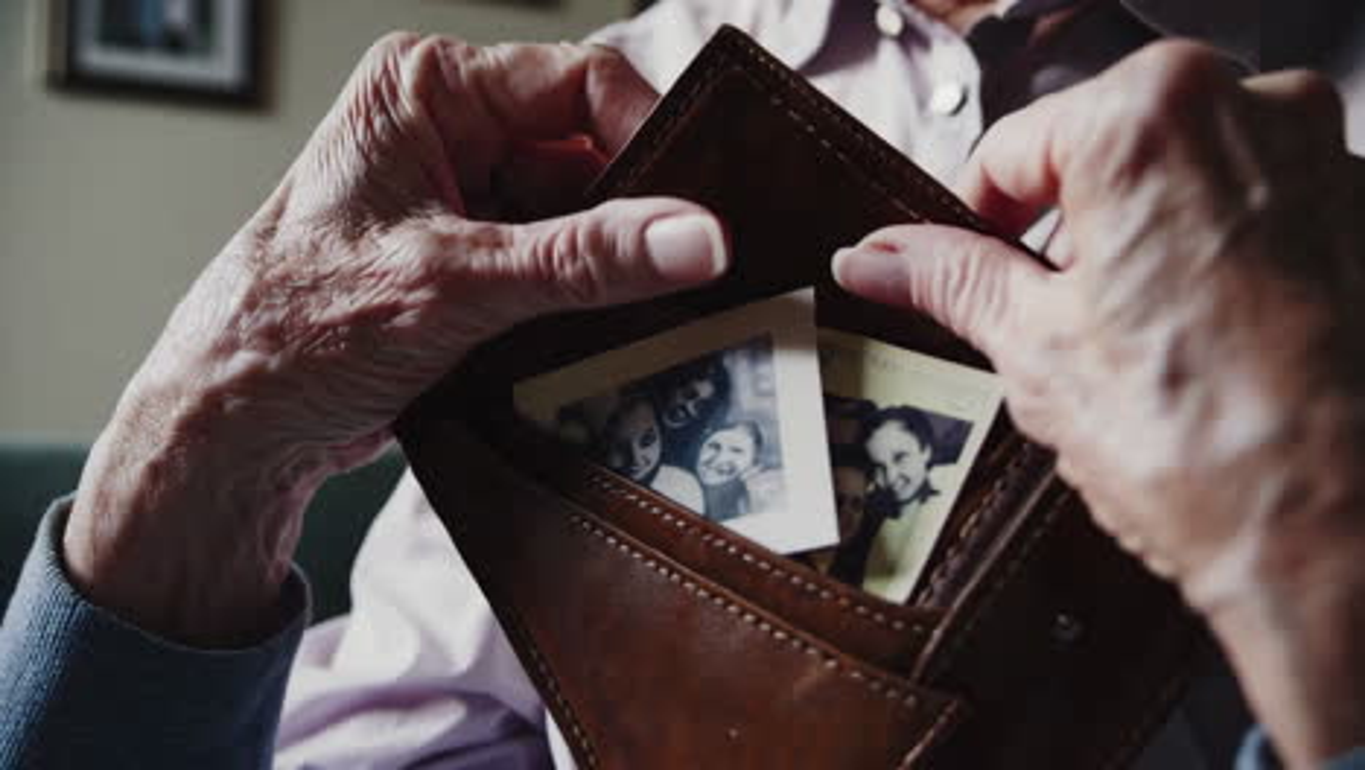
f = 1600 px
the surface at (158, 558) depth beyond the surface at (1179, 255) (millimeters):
116
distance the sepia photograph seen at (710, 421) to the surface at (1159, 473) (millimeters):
108
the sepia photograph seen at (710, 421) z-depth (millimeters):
366
